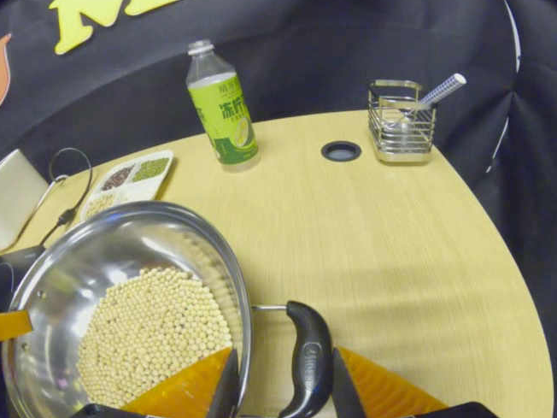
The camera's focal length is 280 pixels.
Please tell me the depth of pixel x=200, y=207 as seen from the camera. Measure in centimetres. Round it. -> 35 centimetres.
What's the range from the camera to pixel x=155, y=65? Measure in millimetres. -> 501 millimetres.
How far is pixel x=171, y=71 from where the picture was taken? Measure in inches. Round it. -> 20 inches.
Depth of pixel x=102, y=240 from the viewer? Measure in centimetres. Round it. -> 24 centimetres.
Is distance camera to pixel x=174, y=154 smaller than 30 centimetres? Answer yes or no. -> No.
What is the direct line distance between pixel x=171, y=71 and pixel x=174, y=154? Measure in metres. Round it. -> 0.25 metres.
